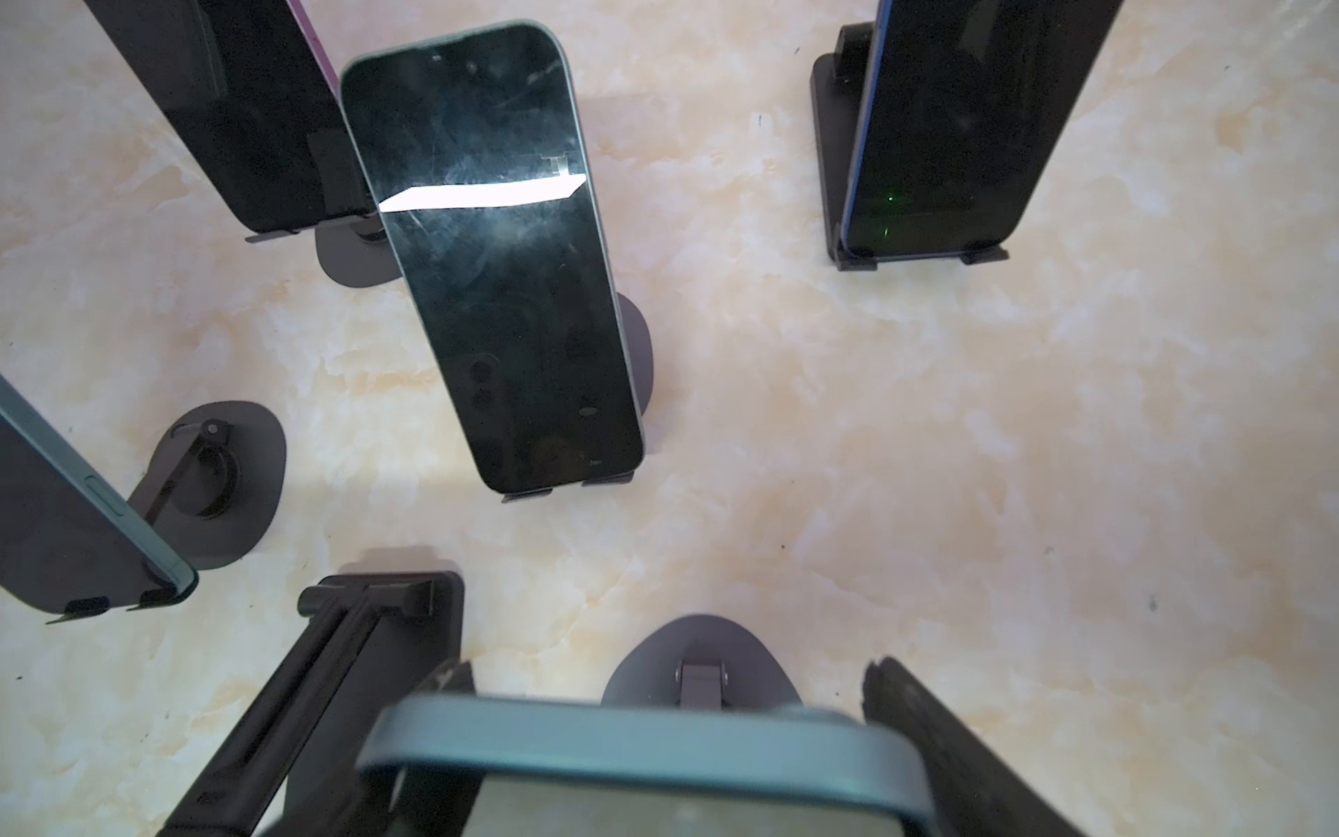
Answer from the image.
### Please work out how wide the phone at (462, 106) is.
7.0 centimeters.

